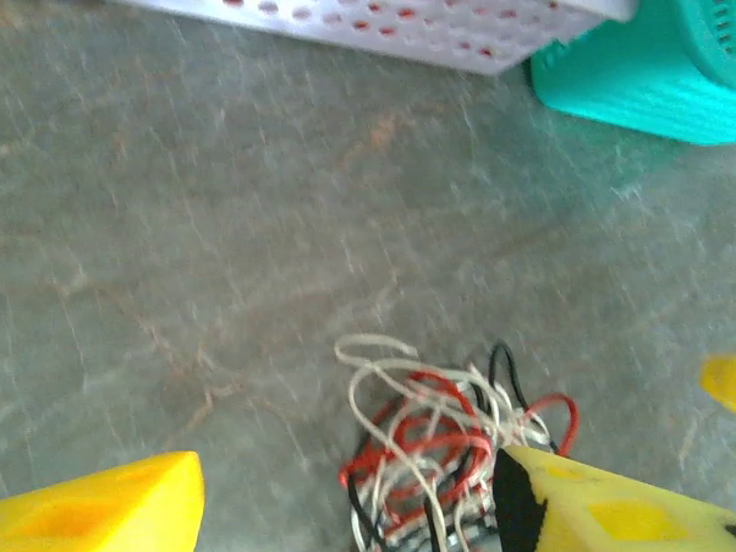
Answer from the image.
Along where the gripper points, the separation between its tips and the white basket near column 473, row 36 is 0.19m.
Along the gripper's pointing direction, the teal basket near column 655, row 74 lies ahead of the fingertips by 0.18m.
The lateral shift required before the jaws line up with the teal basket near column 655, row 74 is 0.14m to the right.
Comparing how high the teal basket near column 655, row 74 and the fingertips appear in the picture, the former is higher.
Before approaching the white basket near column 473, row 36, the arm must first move 0.06m to the right and 0.08m up.
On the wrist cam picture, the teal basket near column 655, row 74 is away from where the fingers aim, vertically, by 0.07m up.
